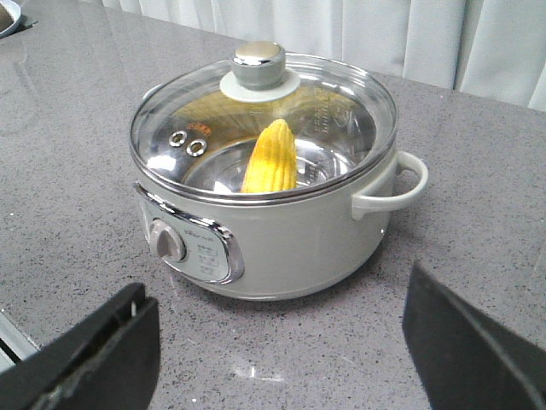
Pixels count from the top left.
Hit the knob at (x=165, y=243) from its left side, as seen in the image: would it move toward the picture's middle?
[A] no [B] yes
[B] yes

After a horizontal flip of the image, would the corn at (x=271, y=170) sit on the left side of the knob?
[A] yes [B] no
[A] yes

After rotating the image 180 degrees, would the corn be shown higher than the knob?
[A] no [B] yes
[A] no

